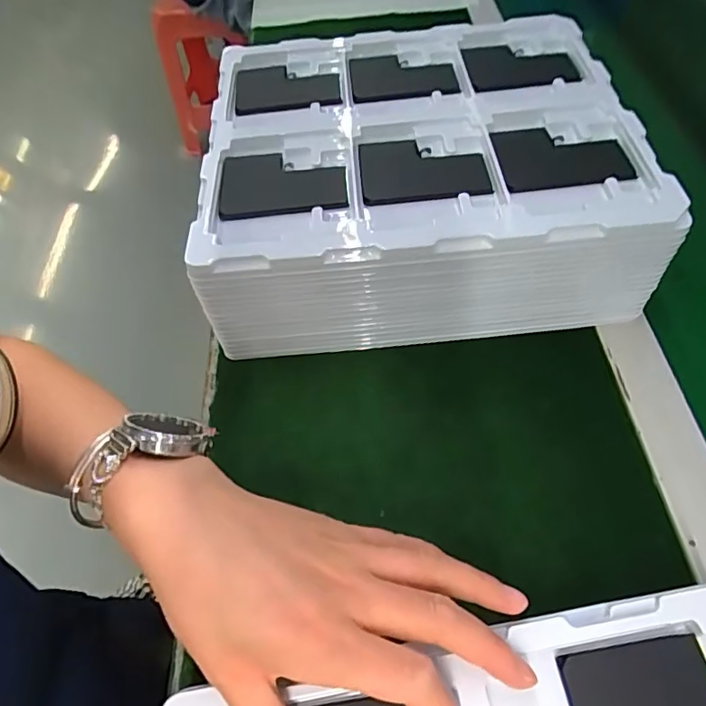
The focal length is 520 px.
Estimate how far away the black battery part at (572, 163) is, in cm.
37.3
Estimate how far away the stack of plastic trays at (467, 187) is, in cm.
43.6
